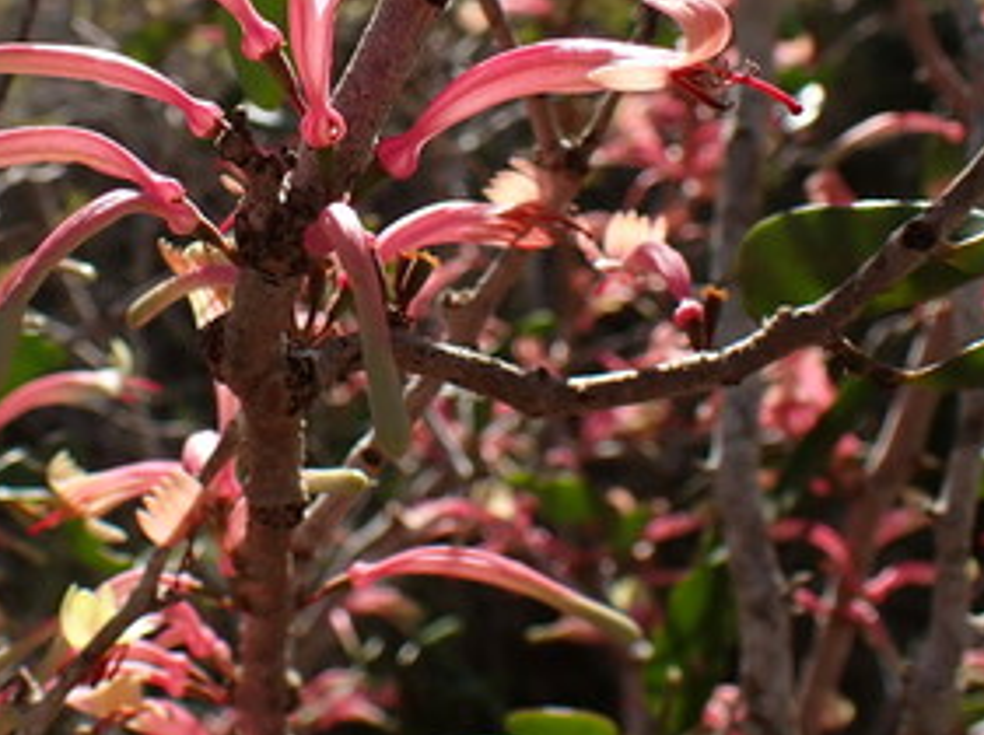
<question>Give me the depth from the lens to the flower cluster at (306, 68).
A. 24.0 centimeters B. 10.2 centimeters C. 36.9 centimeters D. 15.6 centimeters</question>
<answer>A</answer>
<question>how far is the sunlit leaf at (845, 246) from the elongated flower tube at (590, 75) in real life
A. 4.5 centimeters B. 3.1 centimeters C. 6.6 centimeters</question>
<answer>A</answer>
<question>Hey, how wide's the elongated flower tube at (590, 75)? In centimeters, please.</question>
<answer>0.5 centimeters</answer>
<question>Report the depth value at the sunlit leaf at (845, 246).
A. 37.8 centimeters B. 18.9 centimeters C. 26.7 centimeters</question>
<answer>C</answer>
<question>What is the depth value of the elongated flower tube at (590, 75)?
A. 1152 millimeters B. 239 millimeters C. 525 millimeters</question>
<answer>B</answer>
